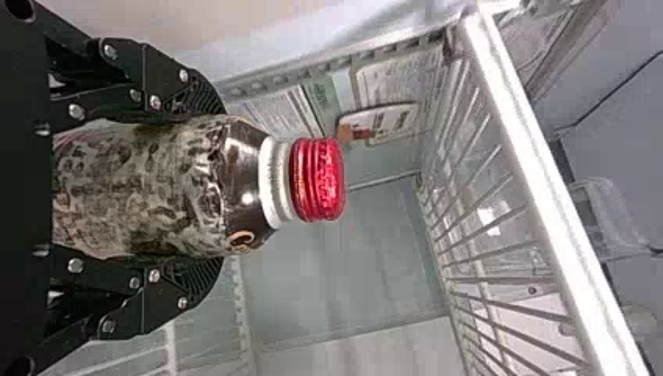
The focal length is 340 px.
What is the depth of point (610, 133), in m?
0.36
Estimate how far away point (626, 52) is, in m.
0.27
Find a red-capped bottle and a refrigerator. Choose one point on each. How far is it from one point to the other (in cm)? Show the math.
Red-capped bottle: at (189, 188), depth ≈ 12.8 cm
Refrigerator: at (322, 293), depth ≈ 47.8 cm
Offset across the image ≈ 15.4 cm
Depth offset = 47.8 − 12.8 = 35.0 cm
Straight-line distance = √(offset across the image² + depth offset²) = √(15.4² + 35.0²) = 38.2 cm
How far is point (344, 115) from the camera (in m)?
0.28
